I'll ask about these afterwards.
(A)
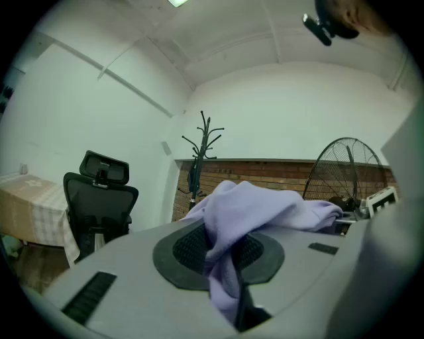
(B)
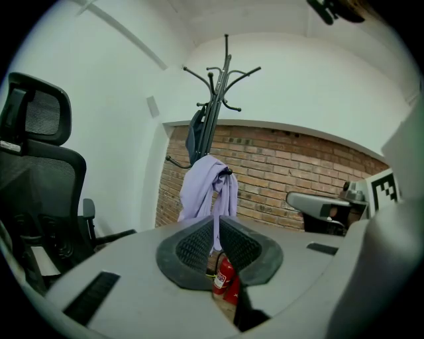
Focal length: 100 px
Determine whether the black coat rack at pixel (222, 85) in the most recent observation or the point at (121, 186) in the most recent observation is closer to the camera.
the black coat rack at pixel (222, 85) in the most recent observation
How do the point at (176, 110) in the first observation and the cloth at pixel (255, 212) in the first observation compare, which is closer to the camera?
the cloth at pixel (255, 212) in the first observation
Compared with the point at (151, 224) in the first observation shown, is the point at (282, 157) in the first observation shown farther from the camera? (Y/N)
N
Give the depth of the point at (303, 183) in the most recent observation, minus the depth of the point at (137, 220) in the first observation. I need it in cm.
-51.4 cm
